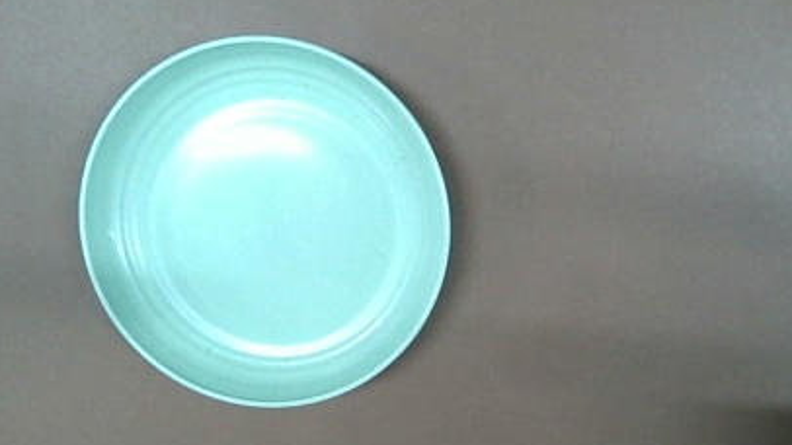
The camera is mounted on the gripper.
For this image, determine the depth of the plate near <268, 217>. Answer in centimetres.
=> 41.9
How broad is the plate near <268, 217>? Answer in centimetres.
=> 19.9
